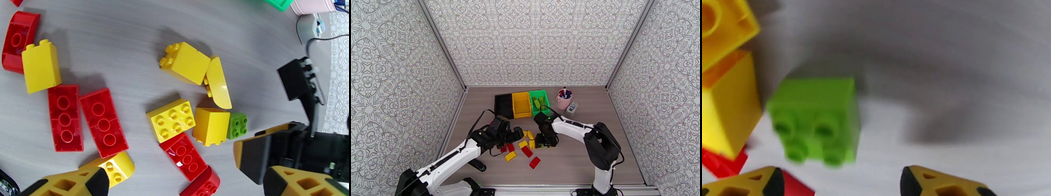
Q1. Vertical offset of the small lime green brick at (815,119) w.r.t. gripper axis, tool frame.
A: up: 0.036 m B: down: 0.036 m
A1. A

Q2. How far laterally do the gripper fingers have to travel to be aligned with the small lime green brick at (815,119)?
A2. left: 0.012 m

